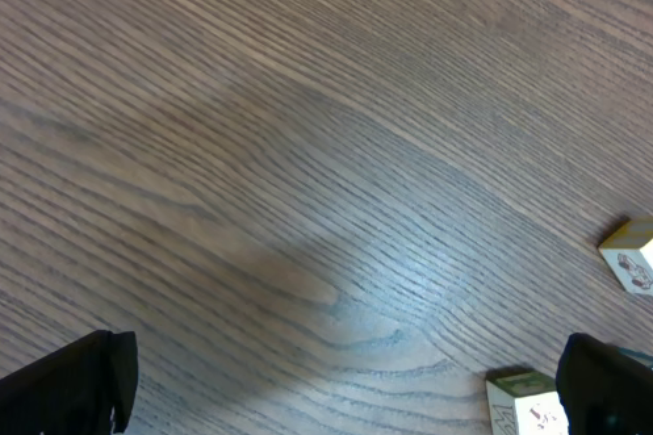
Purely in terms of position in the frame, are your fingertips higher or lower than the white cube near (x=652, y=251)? Lower.
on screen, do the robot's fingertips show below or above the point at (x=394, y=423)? Above.
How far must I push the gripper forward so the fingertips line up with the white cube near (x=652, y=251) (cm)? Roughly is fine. 11 cm.
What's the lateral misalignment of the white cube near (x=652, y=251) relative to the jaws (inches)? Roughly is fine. Right 6 in.
